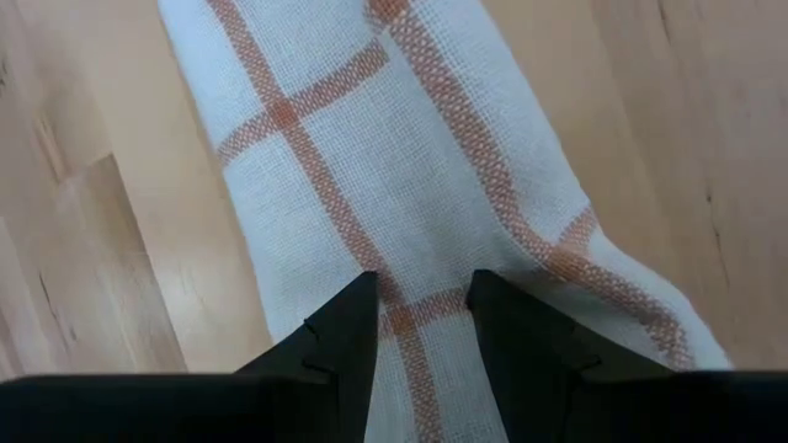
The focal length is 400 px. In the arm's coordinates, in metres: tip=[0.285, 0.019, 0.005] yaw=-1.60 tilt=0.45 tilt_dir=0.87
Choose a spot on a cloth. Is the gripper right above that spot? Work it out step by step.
Cloth: at (400, 177)
Spot straight below the gripper: (435, 285)
Offset right in the picture ≈ -0.010 m
Offset up in the picture ≈ 0.031 m
Picture right, in the arm's axes = (cos(yaw), sin(yaw)) = (cos(-1.60), sin(-1.60)) = (-0.029, -1.000)
Picture up, in the arm's axes = (-sin(yaw), cos(yaw)) = (1.000, -0.029)
Move = offset right * picture right + offset up * picture up = -0.010 * (-0.029, -1.000) + 0.031 * (1.000, -0.029) = (0.031, 0.009) m
Goal = tip + move = (0.285, 0.019) + (0.031, 0.009) = (0.316, 0.028) m
Length of the move = sqrt(0.031^2 + 0.009^2) = 0.032 m
Lined up (within 0.02 m)? 0.032 >= 0.02, so no
